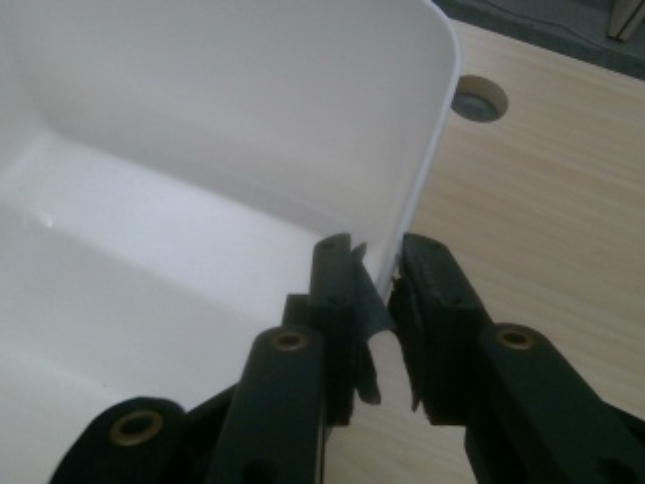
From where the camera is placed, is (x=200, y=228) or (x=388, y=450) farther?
(x=200, y=228)

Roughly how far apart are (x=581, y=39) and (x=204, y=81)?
1563 millimetres

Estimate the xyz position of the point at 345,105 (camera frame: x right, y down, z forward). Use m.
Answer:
(0.012, -0.068, 0.218)

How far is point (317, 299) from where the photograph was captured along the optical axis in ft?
0.255

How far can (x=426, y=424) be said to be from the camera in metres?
0.226

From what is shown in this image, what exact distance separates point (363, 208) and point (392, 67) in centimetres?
8.8

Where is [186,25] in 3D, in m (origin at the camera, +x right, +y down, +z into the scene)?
(-0.068, -0.108, 0.220)

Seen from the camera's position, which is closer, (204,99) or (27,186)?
(204,99)

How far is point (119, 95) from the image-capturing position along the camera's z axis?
0.880 feet

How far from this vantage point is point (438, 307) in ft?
0.242

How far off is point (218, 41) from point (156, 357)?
16.8cm

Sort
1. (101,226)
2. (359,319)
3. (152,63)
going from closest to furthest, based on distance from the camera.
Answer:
1. (359,319)
2. (152,63)
3. (101,226)

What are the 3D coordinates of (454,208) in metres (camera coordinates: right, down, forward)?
(0.088, -0.022, 0.289)

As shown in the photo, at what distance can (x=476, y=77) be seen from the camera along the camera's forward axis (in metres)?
0.349

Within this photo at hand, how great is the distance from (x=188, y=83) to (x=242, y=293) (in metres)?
0.122

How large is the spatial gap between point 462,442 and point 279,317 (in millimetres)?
117

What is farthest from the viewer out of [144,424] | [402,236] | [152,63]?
[152,63]

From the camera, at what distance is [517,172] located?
12.02 inches

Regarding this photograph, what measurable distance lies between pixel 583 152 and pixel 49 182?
0.370m

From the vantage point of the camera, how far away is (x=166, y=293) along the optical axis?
0.254m

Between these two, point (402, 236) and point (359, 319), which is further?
point (402, 236)

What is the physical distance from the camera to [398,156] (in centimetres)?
21.6

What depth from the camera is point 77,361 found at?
23.6cm
